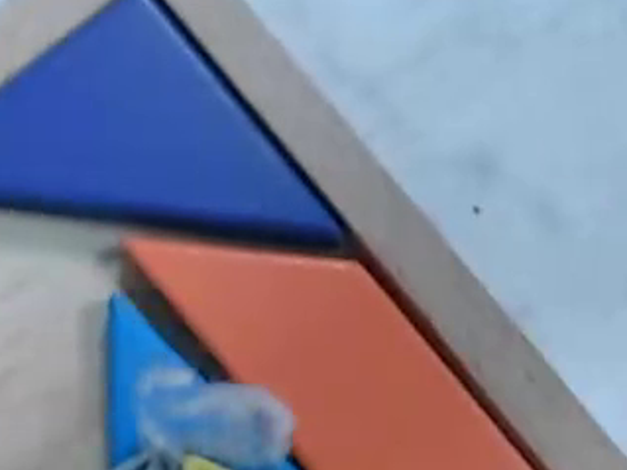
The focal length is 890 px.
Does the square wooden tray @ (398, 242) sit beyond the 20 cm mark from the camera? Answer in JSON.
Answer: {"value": false}
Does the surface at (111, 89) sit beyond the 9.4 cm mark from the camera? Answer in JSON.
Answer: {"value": true}
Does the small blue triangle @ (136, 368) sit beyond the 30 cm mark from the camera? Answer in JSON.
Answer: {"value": false}
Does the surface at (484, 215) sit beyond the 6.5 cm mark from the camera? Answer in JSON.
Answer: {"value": true}
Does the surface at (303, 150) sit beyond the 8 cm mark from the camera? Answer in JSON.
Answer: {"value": true}
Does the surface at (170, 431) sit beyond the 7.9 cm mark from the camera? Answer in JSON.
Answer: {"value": true}
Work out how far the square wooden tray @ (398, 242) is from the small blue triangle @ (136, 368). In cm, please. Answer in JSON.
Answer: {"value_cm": 4.2}
